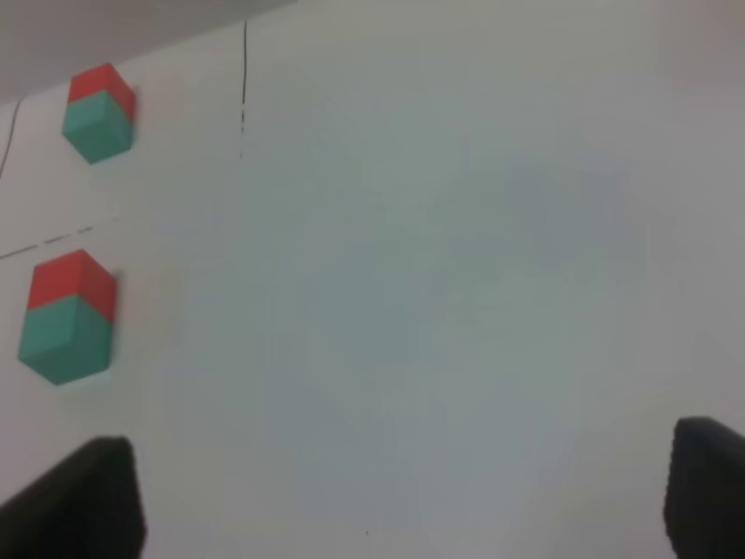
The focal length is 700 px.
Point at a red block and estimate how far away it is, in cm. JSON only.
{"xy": [71, 274], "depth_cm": 47.7}
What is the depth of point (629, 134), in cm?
49.5
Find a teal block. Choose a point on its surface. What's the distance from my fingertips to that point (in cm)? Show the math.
Where the fingertips would meet: at (397, 464), depth ≈ 12.0 cm
Teal block: at (65, 338), depth ≈ 44.4 cm
Ahead = object depth - fingertip depth = 44.4 - 12.0 = 32.4 cm
Right of the fingertips ≈ -19.6 cm
Down from the fingertips ≈ 0.3 cm
Straight-line distance = √(ahead² + right² + down²) = √(32.4² + (-19.6)² + 0.3²) = 37.9 cm
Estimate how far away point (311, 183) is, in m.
0.55
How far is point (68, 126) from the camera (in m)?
0.60
